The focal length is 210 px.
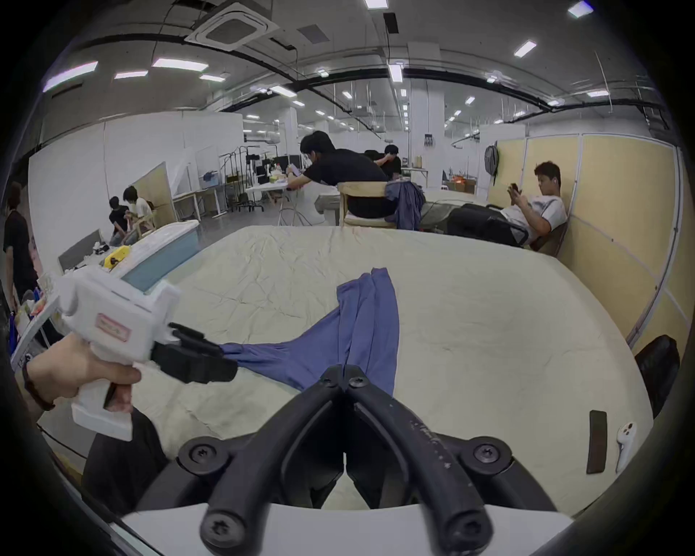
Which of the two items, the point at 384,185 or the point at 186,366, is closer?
the point at 186,366

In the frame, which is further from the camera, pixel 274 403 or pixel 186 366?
pixel 274 403

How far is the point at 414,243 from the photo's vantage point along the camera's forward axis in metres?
0.890

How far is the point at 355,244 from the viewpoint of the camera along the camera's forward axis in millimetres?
887

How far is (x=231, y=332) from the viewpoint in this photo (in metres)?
0.461

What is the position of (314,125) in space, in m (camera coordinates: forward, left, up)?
(6.372, 1.298, 5.874)

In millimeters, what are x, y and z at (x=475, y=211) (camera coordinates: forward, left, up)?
(1239, -913, 483)

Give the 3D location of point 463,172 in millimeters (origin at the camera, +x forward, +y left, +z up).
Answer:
(5360, -3727, 3400)

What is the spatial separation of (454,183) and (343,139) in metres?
4.309

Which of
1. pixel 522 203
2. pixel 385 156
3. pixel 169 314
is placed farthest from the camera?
pixel 385 156

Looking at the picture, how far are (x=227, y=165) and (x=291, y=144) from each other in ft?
9.398

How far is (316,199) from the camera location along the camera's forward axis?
2.166 metres

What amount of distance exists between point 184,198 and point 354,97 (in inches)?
257.40

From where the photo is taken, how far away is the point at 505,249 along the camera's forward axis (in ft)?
2.788

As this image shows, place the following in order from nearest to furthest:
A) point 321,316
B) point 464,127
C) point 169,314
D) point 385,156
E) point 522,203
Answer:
point 169,314
point 321,316
point 522,203
point 385,156
point 464,127

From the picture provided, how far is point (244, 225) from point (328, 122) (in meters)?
5.975

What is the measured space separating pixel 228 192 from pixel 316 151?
462.2 centimetres

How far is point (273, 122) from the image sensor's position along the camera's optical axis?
235.32 inches

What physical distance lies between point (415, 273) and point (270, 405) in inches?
22.51

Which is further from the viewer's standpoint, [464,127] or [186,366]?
[464,127]

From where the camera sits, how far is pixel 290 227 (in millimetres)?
1140

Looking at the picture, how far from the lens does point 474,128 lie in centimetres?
483.5

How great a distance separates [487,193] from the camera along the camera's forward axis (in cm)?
264.0
